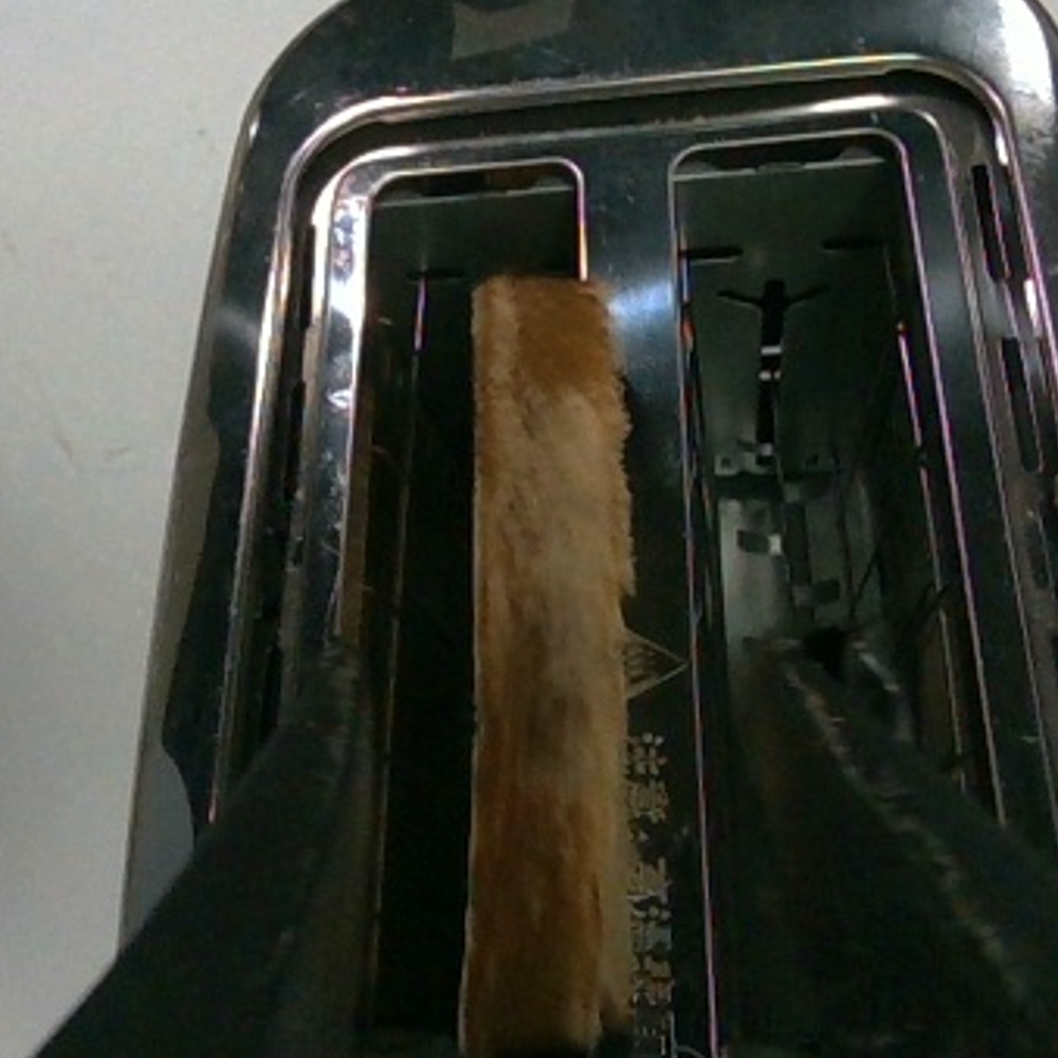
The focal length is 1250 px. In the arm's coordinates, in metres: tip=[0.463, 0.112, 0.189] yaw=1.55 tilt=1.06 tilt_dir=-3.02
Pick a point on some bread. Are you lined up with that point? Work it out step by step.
Bread: pixel (541, 656)
Where the gripper would land, going straight down: (590, 817)
Offset right in the picture: about -0.003 m
Offset up in the picture: about 0.018 m
Picture right, in the arm's axes = (cos(yaw), sin(yaw)) = (cos(1.55), sin(1.55)) = (0.021, 1.000)
Picture up, in the arm's axes = (-sin(yaw), cos(yaw)) = (-1.000, 0.021)
Move = offset right * picture right + offset up * picture up = -0.003 * (0.021, 1.000) + 0.018 * (-1.000, 0.021) = (-0.018, -0.003) m
Target = tip + move = (0.463, 0.112) + (-0.018, -0.003) = (0.445, 0.109) m
Length of the move = sqrt((-0.018)^2 + (-0.003)^2) = 0.018 m
Lined up (within 0.02 m)? 0.018 < 0.02, so yes
